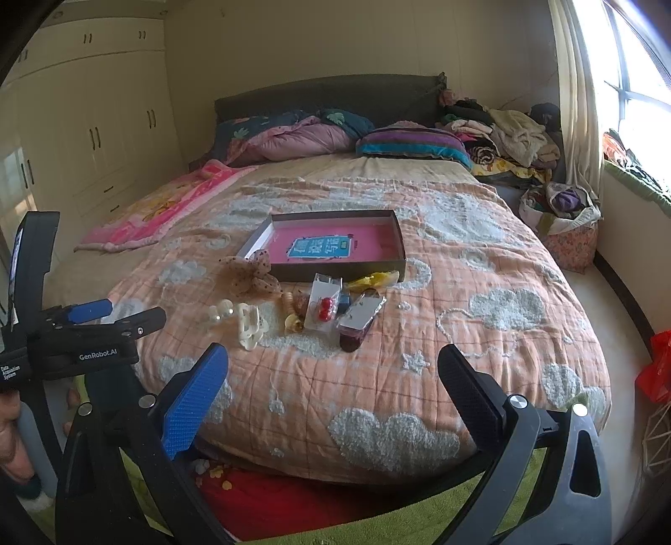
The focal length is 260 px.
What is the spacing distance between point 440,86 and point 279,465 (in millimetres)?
2469

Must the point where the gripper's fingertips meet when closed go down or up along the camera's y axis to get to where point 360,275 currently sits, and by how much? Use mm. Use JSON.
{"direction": "up", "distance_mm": 35}

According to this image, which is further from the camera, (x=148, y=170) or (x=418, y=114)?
(x=148, y=170)

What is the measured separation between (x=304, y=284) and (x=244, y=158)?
1.333m

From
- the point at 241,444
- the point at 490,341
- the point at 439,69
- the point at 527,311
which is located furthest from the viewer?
the point at 439,69

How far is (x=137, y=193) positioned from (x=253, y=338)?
2.679 meters

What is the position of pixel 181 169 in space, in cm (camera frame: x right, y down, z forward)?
(-187.0, -129.4, 257.4)

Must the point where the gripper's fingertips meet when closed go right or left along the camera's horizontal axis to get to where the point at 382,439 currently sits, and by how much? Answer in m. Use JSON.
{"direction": "right", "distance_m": 0.053}

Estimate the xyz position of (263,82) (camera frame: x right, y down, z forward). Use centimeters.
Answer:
(-69.7, -190.3, 195.9)

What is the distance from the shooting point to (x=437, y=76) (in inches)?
63.46

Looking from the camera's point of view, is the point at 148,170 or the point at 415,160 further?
the point at 148,170

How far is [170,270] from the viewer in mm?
519

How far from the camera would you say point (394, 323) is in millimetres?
352

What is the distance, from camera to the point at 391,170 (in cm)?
104.1

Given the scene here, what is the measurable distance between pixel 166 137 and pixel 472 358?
333.7 centimetres

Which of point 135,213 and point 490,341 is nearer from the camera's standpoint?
point 490,341

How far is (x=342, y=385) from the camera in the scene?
28.8 cm

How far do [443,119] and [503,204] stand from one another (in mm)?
1328

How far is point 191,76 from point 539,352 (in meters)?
3.435

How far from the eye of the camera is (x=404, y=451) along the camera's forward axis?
23.3 centimetres

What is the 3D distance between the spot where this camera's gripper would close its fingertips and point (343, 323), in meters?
0.220

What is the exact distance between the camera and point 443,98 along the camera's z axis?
1.612 metres

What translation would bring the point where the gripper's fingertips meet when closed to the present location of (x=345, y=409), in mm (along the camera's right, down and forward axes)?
(13, 118, 138)

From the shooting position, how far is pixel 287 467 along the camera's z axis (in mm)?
263

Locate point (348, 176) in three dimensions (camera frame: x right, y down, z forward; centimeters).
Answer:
(6.2, -40.3, 100.0)

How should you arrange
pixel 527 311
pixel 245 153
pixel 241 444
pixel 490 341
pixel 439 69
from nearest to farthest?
pixel 241 444
pixel 490 341
pixel 527 311
pixel 245 153
pixel 439 69

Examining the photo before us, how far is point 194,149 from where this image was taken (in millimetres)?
2463
